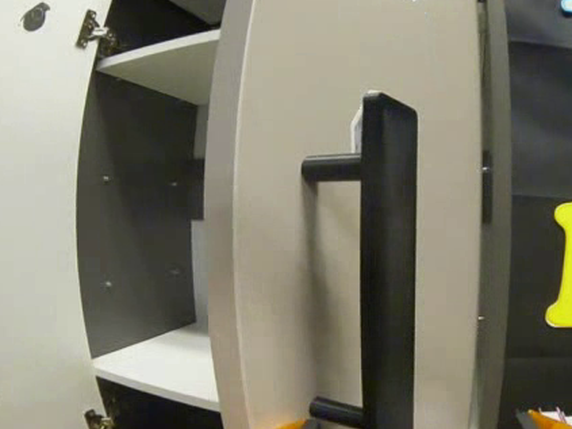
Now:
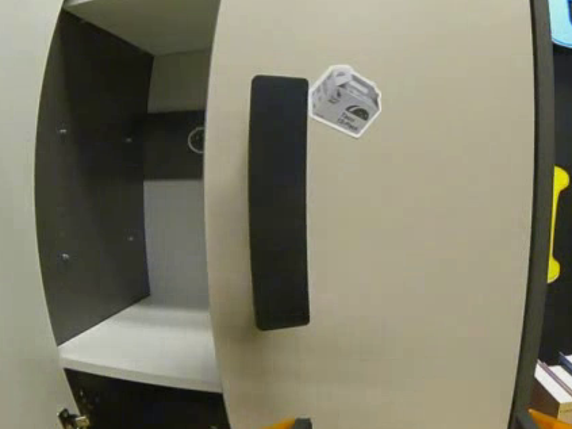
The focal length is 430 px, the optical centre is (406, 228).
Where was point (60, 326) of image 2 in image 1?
[96, 341]
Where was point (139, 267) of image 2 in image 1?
[185, 297]
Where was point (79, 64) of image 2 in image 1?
[119, 117]
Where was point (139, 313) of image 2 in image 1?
[182, 337]
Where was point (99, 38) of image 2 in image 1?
[137, 93]
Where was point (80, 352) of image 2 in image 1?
[114, 365]
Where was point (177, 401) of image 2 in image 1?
[208, 422]
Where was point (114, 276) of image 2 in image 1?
[158, 303]
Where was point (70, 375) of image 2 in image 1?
[102, 383]
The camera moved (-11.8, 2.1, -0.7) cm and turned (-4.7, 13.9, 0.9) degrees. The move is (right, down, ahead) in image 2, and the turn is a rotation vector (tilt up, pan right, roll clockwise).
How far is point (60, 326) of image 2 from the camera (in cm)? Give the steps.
Match in image 1: (96, 341)
Lens distortion: too large to triangulate
Depth by eye ≈ 35.6 cm
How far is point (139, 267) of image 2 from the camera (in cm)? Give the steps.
Match in image 1: (185, 297)
Lens distortion: too large to triangulate
Depth by eye ≈ 56.0 cm
